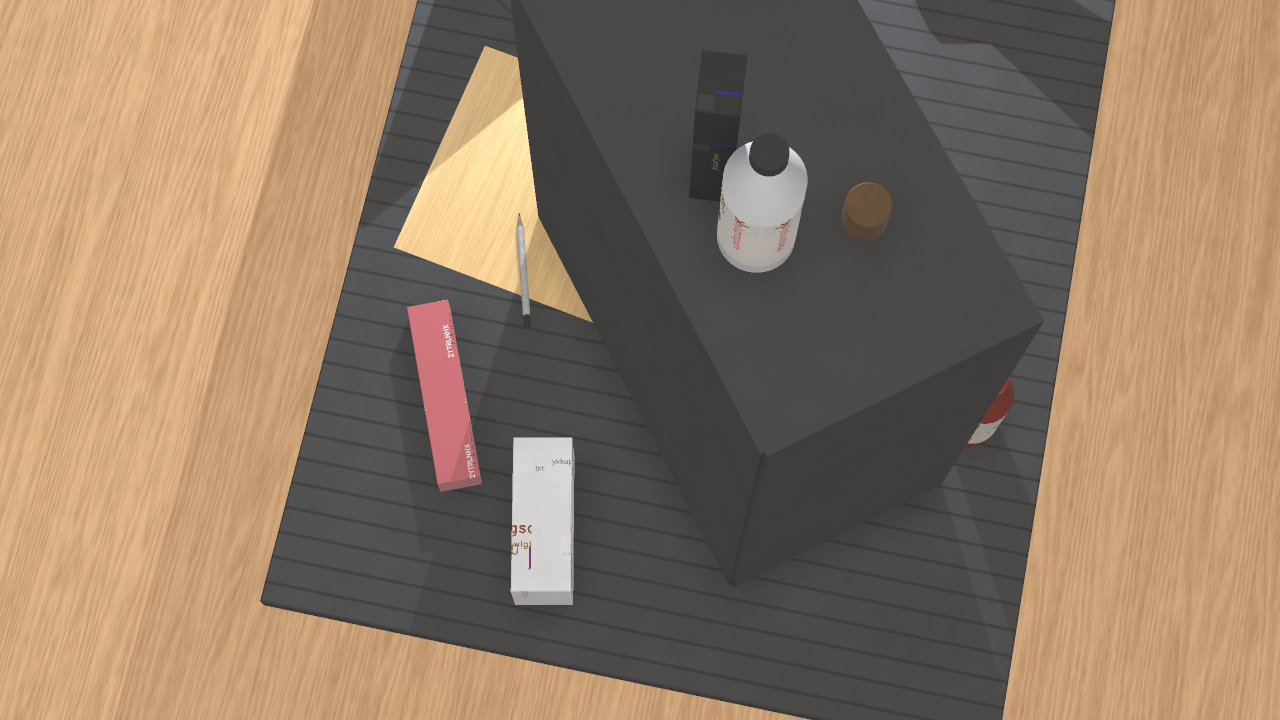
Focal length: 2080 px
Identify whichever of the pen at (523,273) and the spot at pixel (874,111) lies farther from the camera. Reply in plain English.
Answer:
The pen at (523,273) is further away.
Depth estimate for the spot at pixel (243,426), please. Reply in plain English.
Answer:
I'd say 10.2 ft.
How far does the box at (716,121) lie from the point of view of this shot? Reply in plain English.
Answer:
That's 5.2 ft.
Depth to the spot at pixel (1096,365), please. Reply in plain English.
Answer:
I'd estimate 10.3 ft.
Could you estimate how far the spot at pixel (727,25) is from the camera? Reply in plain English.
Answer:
It's about 5.9 ft away.
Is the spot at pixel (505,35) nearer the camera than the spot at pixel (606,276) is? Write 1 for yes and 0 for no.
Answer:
0
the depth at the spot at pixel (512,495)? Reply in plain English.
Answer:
The depth is 7.2 ft.
